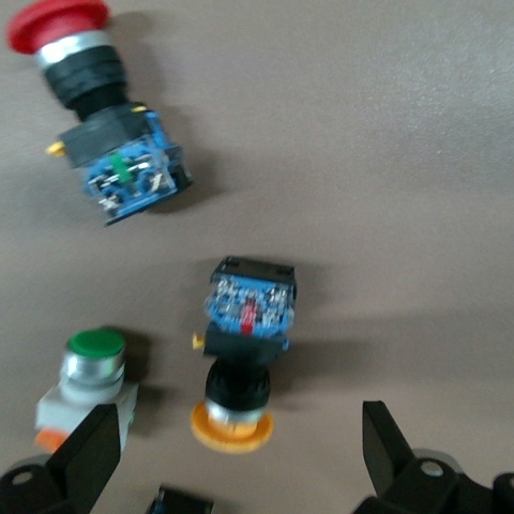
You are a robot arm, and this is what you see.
Operator: Still short of the green button at (100, 343) after the jaws advance 0.013 m straight ahead? (yes/no)
Robot: Yes.
Operator: Is the green button at (100, 343) located on the left relative to the gripper in this image? (yes/no)
Robot: Yes.
Operator: distance from fingertips to the yellow cap at (228, 438)? No need to be exact.
Robot: About 0.03 m.
